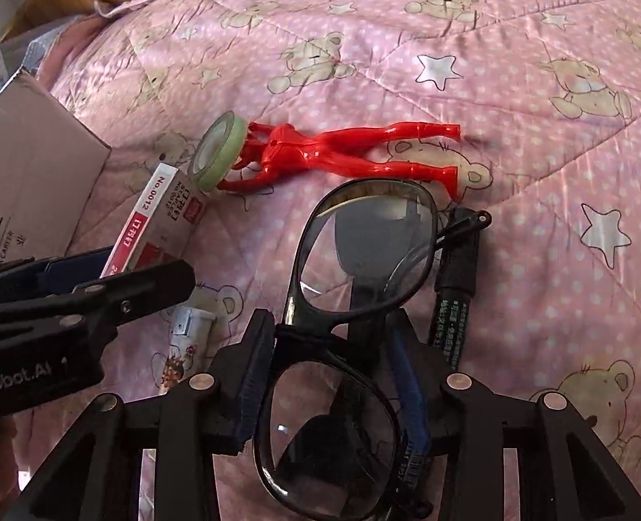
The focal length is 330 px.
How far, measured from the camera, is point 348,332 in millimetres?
112

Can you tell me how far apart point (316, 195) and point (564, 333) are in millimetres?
127

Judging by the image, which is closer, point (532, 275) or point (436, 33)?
point (532, 275)

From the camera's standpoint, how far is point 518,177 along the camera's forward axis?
128mm

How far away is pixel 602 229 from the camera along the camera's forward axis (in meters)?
0.11

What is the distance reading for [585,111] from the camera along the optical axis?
12.5 cm

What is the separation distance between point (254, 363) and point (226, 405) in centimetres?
1.7

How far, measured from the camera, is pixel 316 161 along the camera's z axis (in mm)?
153

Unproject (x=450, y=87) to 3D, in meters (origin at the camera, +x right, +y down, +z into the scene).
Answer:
(0.072, -0.095, 0.156)

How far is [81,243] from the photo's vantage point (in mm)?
213

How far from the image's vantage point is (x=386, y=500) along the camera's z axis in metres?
0.10

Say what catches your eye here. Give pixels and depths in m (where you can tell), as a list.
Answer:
- black marker (455, 302): 0.111 m
- glasses (357, 317)

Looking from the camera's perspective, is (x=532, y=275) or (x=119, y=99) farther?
(x=119, y=99)

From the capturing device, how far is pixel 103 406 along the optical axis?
0.07 m

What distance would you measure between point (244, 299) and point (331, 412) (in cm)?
6.5

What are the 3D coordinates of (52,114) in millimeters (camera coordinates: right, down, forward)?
(-212, -108, 178)

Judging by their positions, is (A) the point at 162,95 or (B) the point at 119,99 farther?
(B) the point at 119,99

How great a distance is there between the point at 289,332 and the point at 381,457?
0.06 m
